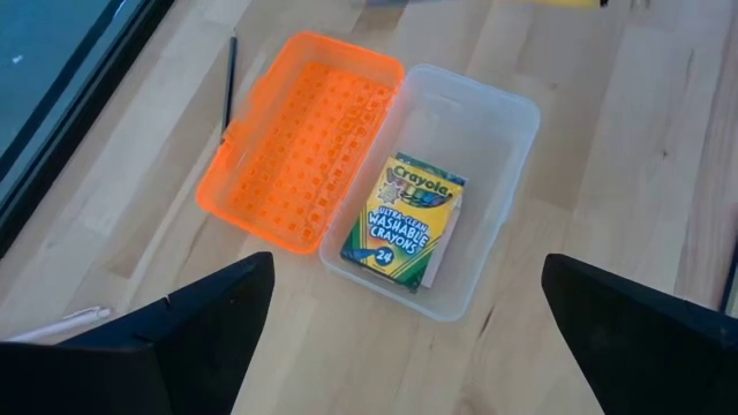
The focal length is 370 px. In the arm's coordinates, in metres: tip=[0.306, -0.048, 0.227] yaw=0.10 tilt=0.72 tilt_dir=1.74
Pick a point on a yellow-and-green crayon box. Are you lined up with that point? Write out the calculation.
Yellow-and-green crayon box: at (396, 242)
Going straight down, the gripper lands at: (400, 328)
Offset right in the picture ≈ -0.002 m
Offset up in the picture ≈ 0.066 m
Picture right, in the arm's axes = (cos(yaw), sin(yaw)) = (cos(0.10), sin(0.10)) = (0.995, 0.100)
Picture up, in the arm's axes = (-sin(yaw), cos(yaw)) = (-0.100, 0.995)
Move = offset right · picture right + offset up · picture up = -0.002 · (0.995, 0.100) + 0.066 · (-0.100, 0.995) = (-0.009, 0.065) m
Target = tip + move = (0.306, -0.048) + (-0.009, 0.065) = (0.297, 0.017) m
Distance to move = √((-0.009)² + 0.065²) = 0.066 m
Lined up (within 0.02 m)? 0.066 ≥ 0.02, so no
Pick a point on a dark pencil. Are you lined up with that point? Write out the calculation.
Dark pencil: at (234, 40)
Going straight down, the gripper lands at: (400, 328)
Offset right in the picture ≈ -0.191 m
Offset up in the picture ≈ 0.331 m
Picture right, in the arm's axes = (cos(yaw), sin(yaw)) = (cos(0.10), sin(0.10)) = (0.995, 0.100)
Picture up, in the arm's axes = (-sin(yaw), cos(yaw)) = (-0.100, 0.995)
Move = offset right · picture right + offset up · picture up = -0.191 · (0.995, 0.100) + 0.331 · (-0.100, 0.995) = (-0.223, 0.310) m
Target = tip + move = (0.306, -0.048) + (-0.223, 0.310) = (0.083, 0.262) m
Distance to move = √((-0.223)² + 0.310²) = 0.382 m
Lined up (within 0.02 m)? 0.382 ≥ 0.02, so no
